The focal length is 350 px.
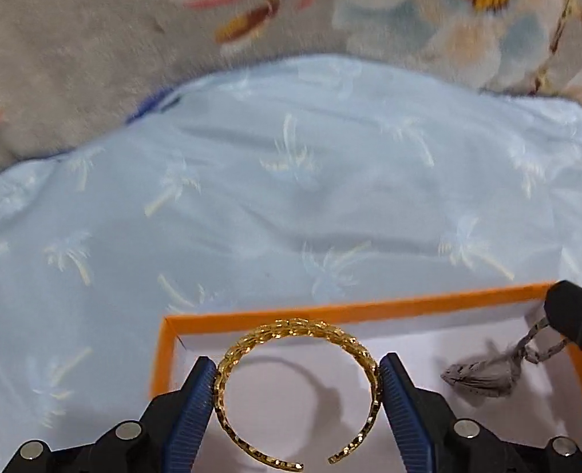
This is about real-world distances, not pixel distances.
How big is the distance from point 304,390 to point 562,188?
0.245 meters

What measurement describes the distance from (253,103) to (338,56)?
8.7cm

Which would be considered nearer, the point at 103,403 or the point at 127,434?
the point at 127,434

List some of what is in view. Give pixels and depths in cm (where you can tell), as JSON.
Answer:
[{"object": "open gold chain-link cuff bangle", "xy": [298, 390]}, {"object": "band", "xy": [495, 376]}, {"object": "shallow orange-rimmed cardboard tray", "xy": [410, 305], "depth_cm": 15.3}, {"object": "pale blue patterned bed sheet", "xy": [324, 195], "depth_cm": 21.7}, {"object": "grey floral blanket", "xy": [66, 12], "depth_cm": 19.2}]

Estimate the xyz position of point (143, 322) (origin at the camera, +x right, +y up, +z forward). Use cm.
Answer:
(-8.1, -4.5, 17.6)

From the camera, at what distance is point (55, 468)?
53 millimetres

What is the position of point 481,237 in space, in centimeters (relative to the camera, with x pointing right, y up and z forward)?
(12.0, 0.1, 20.0)

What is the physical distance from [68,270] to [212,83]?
0.181m

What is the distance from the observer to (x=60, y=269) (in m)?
0.196

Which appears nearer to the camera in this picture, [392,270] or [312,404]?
[312,404]

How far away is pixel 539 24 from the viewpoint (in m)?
0.220

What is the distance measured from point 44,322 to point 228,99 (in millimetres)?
205

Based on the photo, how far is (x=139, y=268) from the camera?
19.8cm

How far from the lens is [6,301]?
17.6 centimetres

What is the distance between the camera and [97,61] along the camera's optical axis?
0.237 metres

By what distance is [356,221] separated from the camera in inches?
8.19

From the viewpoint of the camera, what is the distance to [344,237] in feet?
0.670

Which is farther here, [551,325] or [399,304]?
[399,304]
